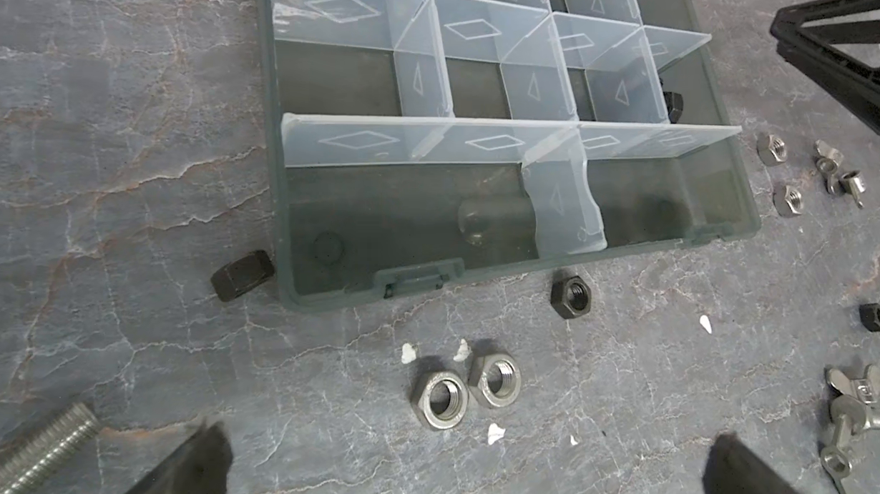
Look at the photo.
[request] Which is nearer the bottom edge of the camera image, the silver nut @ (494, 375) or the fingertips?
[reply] The fingertips.
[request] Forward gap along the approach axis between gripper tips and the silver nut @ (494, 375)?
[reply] 120 mm.
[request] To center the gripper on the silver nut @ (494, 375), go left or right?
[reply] Right.
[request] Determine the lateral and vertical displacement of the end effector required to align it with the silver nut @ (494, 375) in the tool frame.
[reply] Right: 18 mm / down: 110 mm.
